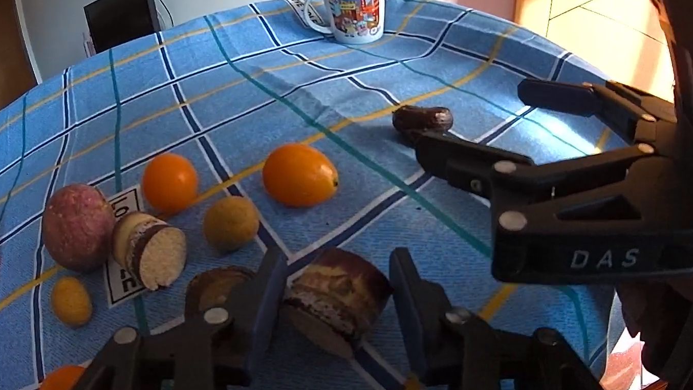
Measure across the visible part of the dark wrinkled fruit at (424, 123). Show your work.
Physical size ~ 4.2 cm
Endpoints: (392, 123), (453, 123)
Size in pixels = 453 - 392 = 61 px
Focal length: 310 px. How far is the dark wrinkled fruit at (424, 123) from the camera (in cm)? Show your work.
Distance from the camera = focal length * physical size / size in pixels = 310 * 4.2 / 61 = 21.3 cm
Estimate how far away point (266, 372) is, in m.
0.103
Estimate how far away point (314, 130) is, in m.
0.229
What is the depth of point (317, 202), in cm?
16.5
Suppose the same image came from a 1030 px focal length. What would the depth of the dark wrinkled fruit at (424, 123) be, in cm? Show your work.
Distance from the camera = focal length * physical size / size in pixels = 1030 * 4.2 / 61 = 70.9 cm
